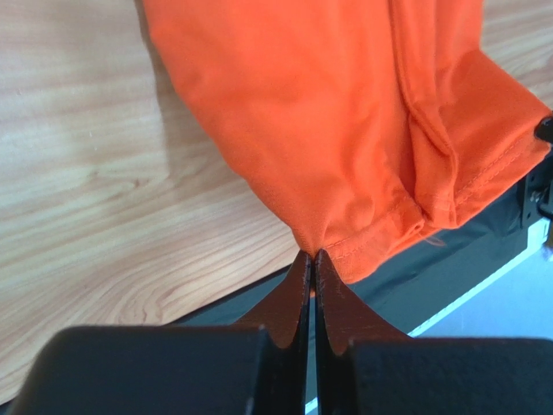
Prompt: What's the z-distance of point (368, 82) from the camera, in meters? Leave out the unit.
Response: 0.220

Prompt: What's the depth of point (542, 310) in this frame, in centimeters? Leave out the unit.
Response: 45.5

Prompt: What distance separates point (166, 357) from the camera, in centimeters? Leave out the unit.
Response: 3.3

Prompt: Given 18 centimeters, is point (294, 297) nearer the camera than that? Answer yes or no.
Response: yes

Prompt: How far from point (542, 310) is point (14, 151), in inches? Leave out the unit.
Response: 22.3

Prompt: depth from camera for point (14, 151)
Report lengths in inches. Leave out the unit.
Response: 6.3

